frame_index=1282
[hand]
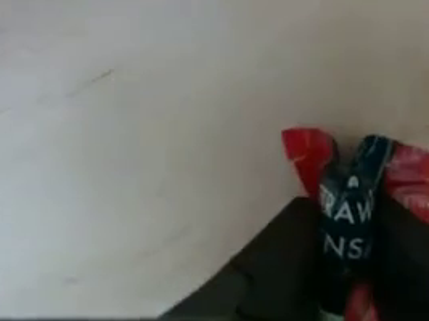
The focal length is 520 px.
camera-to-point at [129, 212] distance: 11.3 cm
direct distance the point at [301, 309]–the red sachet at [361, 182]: 2.7 cm
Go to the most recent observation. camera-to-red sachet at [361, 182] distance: 8.7 cm
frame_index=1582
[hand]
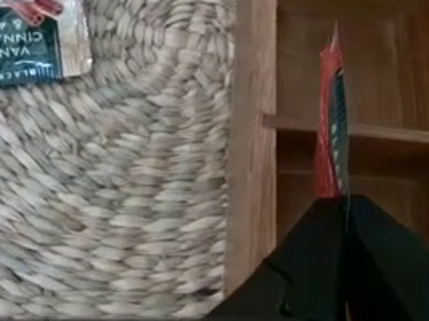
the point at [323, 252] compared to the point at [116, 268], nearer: The point at [323, 252]
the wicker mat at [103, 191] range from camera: 20.0 cm
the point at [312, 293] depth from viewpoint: 6.6 cm
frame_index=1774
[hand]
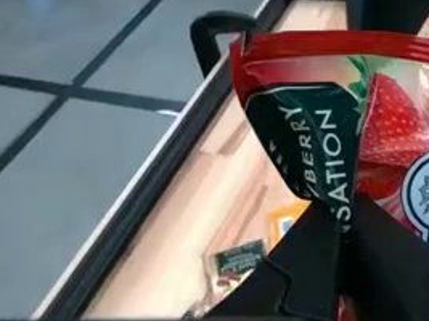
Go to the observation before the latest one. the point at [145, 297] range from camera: 18.8 cm
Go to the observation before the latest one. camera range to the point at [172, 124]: 21.1 cm
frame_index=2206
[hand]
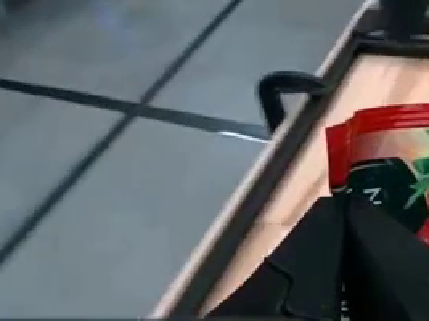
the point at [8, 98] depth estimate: 275.0 cm
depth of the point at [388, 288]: 6.8 cm
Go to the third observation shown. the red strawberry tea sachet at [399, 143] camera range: 10.3 cm
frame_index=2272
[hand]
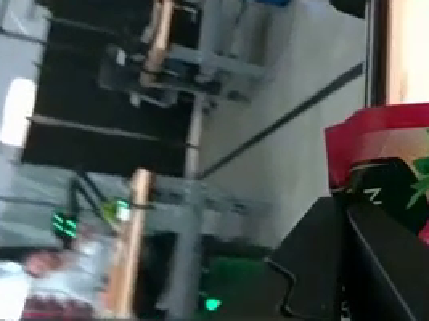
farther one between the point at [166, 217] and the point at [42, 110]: The point at [42, 110]
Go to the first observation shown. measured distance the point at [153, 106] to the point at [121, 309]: 4.8 cm
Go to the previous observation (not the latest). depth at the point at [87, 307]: 166.4 cm
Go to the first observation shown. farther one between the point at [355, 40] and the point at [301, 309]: The point at [355, 40]
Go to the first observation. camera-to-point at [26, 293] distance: 12.5 cm
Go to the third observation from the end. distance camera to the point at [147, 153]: 186.7 cm
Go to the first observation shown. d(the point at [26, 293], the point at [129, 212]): 3.2 cm
